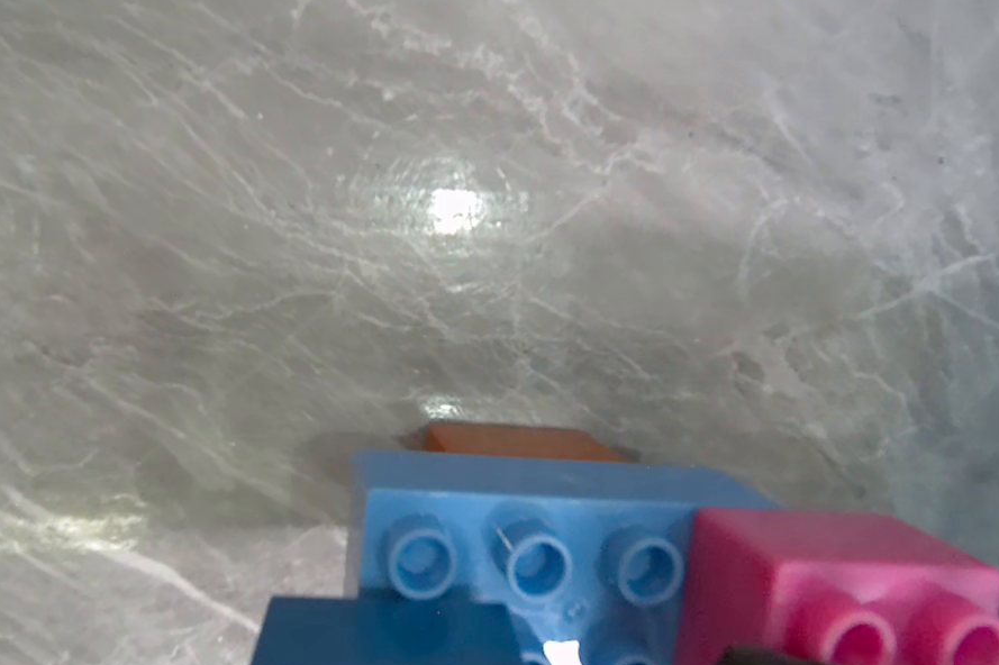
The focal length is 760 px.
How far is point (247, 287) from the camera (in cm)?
13.7
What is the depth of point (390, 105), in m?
0.137
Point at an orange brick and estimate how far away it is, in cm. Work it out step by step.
Location: (564, 437)
Opposite edges: (425, 437), (606, 446)
Apparent size = √((606 − 425)² + (446 − 437)²) = 181 px
Actual size ≈ 3.5 cm
Depth = focal length × actual size / apparent size = 760 × 3.5 / 181 = 14.7 cm
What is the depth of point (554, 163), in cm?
14.2
